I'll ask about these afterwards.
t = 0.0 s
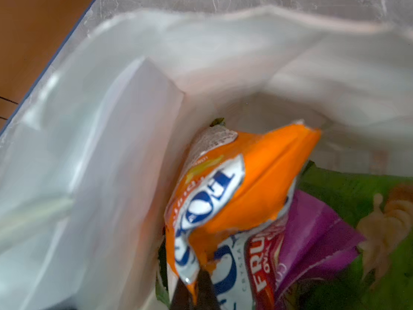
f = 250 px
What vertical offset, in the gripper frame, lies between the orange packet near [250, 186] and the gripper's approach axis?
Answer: up by 0.045 meters
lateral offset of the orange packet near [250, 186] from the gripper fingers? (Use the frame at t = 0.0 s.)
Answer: right by 0.017 meters
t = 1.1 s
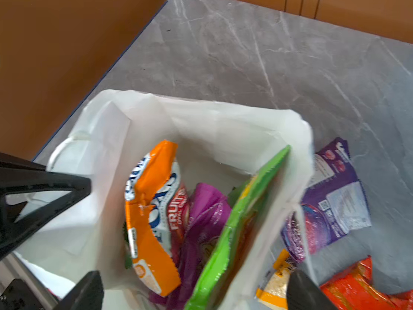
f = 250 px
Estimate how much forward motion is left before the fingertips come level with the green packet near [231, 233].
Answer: approximately 0.081 meters
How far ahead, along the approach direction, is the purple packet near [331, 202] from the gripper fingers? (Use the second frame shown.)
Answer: approximately 0.222 meters
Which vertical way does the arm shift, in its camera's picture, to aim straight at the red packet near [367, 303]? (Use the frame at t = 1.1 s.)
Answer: down
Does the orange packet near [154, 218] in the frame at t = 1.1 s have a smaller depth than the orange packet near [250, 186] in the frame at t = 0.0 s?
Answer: no
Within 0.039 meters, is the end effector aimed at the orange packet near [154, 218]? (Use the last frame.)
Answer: no
